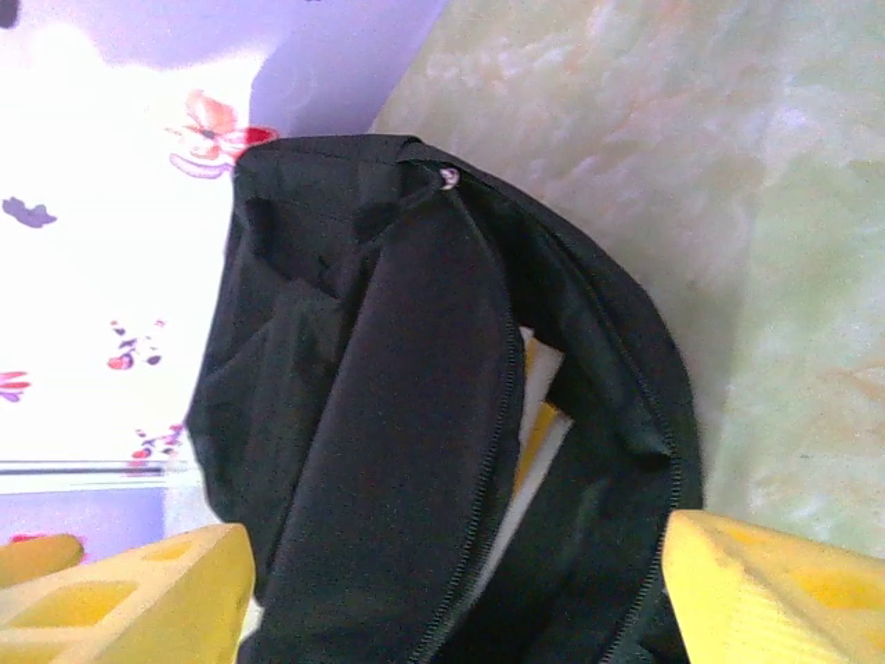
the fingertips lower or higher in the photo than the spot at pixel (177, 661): higher
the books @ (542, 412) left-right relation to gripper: right
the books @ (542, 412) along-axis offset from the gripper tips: 5.7 inches
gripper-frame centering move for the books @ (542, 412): 1.7 inches right, 2.7 inches down
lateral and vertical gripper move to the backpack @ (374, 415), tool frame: 1.2 inches left, 1.7 inches down
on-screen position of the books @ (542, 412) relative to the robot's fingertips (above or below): above
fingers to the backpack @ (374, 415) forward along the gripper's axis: 4.2 inches
